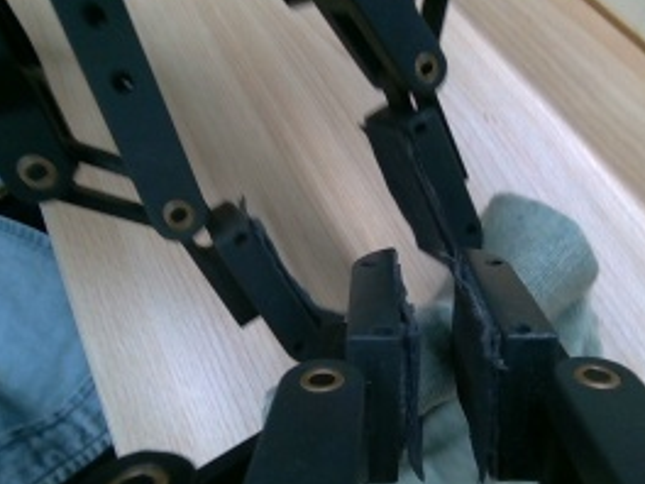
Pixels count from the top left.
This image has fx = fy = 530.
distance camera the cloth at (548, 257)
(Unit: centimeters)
9.9 cm
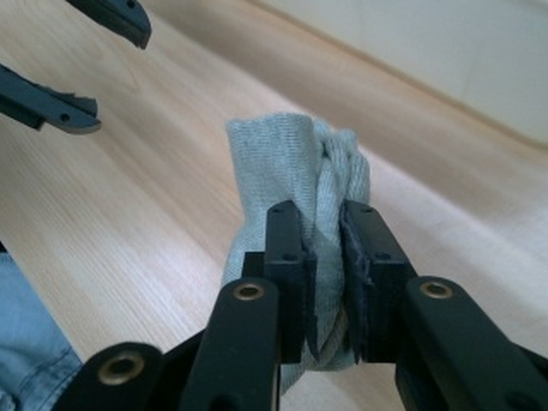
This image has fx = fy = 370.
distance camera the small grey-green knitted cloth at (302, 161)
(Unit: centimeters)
9.9 cm
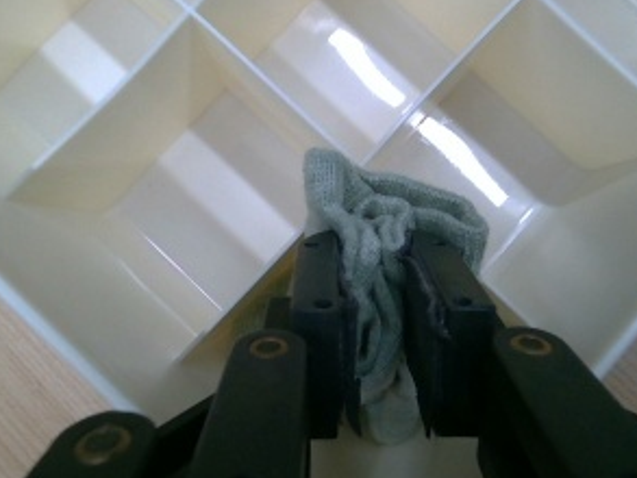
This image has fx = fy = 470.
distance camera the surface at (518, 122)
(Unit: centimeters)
16.0 cm
